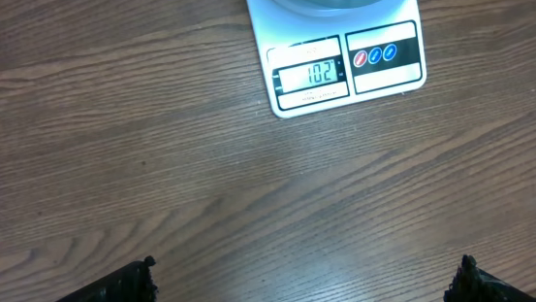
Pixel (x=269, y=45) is 0.8 in above the work surface.
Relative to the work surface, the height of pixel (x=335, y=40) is 0.8 in.
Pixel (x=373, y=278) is 0.0 in above the work surface.
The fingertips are 8.7 in off the work surface.
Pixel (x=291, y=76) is 0.7 in above the work surface.
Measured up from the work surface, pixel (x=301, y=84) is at 0.6 in.
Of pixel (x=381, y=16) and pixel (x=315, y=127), pixel (x=315, y=127) is lower.
